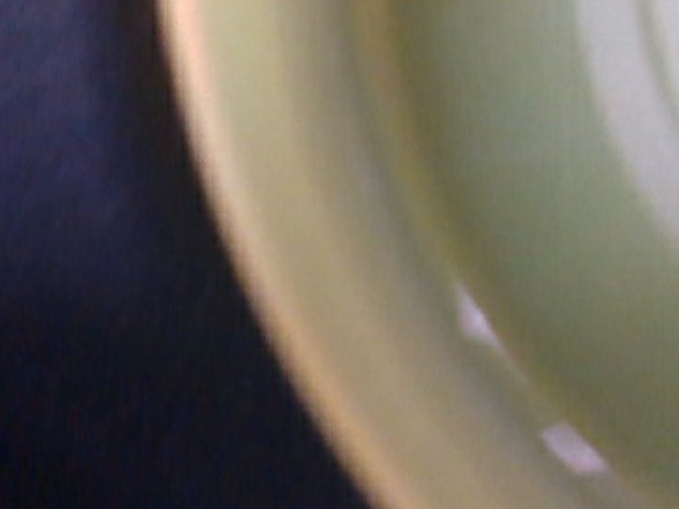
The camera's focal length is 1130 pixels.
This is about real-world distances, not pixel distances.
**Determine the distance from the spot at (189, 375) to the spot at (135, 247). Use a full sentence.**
The distance from the spot at (189, 375) to the spot at (135, 247) is 1.4 centimetres.

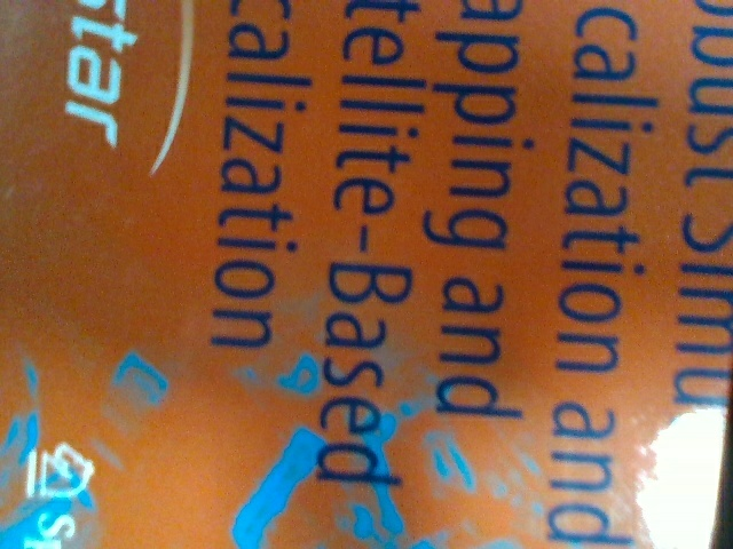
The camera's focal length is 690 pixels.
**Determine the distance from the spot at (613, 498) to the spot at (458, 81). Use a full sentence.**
The distance from the spot at (613, 498) to the spot at (458, 81) is 6.7 centimetres.

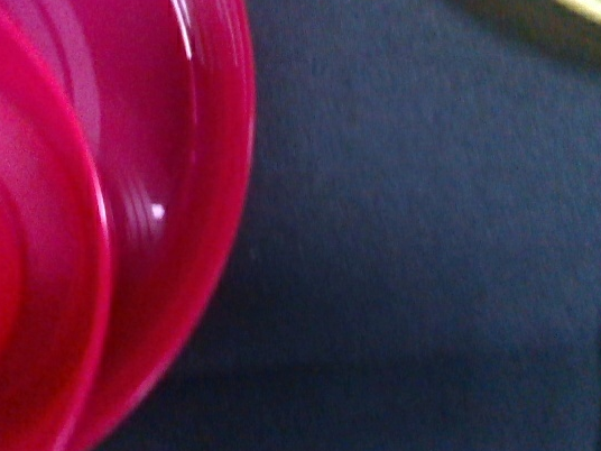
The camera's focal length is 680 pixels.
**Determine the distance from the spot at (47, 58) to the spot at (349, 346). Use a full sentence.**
The distance from the spot at (47, 58) to the spot at (349, 346) is 9.3 centimetres.

